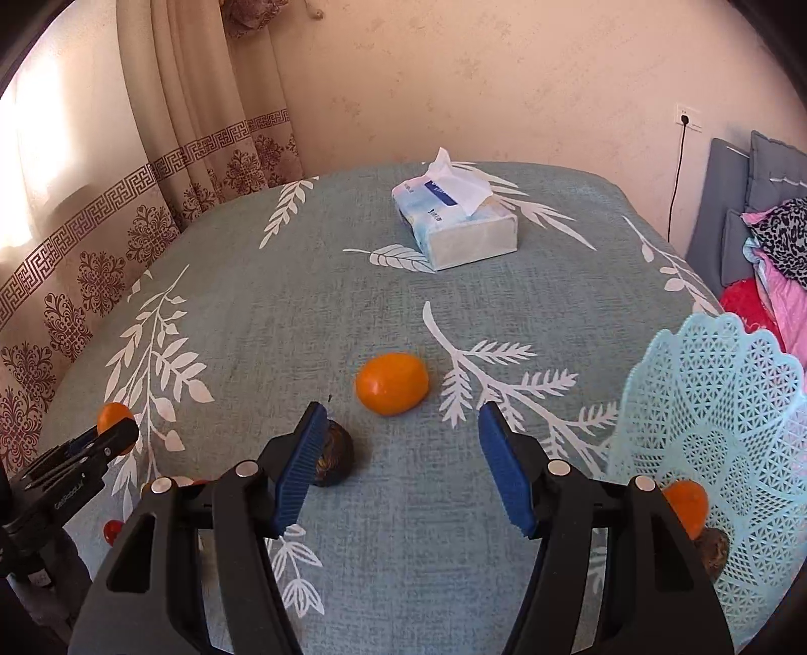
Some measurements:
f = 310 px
**So which is further, the orange at x=393, y=381 or the tissue pack at x=452, y=237?**
tissue pack

**How wide should I open the fingers to get around the orange at x=393, y=381 (centimeters)?**
4.4

